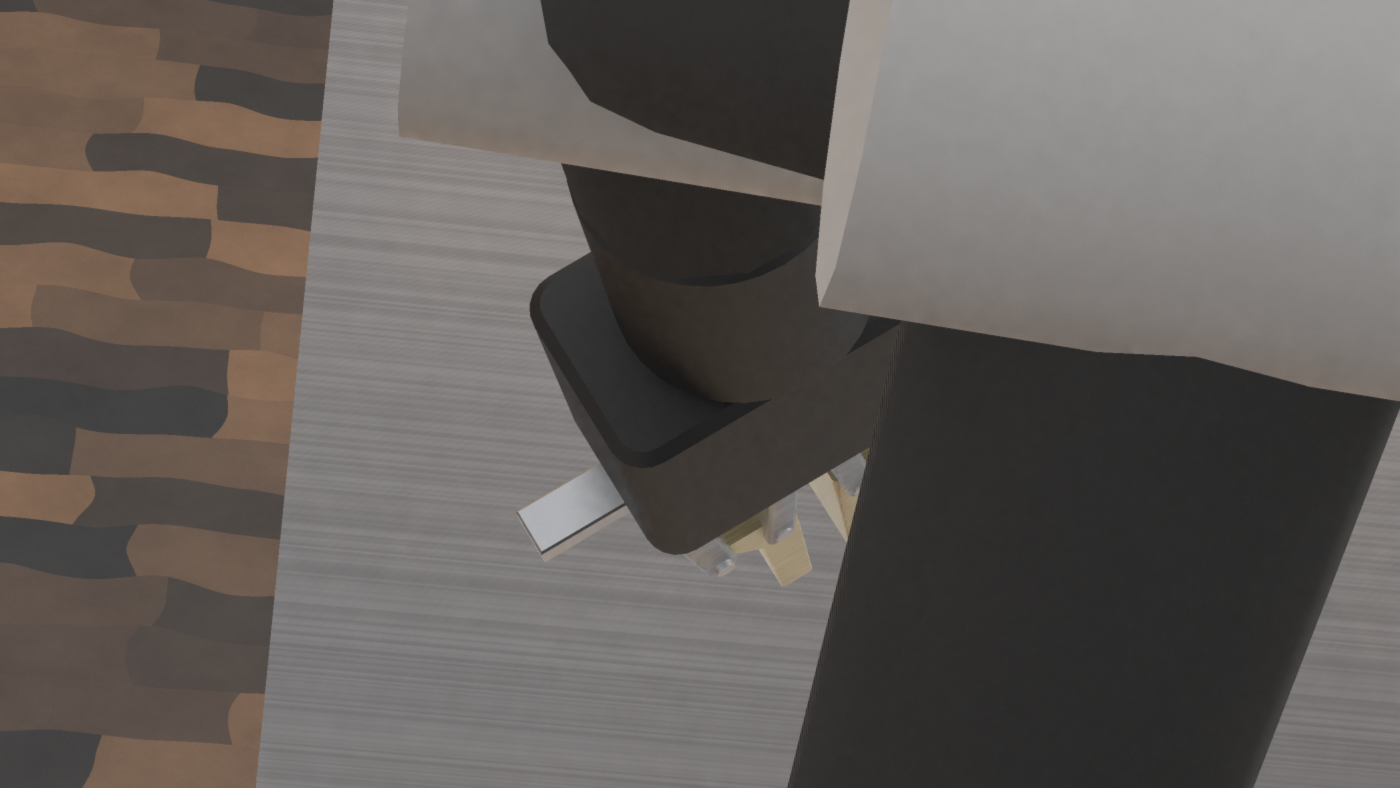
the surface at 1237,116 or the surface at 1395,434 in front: The surface at 1237,116
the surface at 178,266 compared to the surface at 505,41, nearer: The surface at 505,41
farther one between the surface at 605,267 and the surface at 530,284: The surface at 530,284
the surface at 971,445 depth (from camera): 14.2 inches
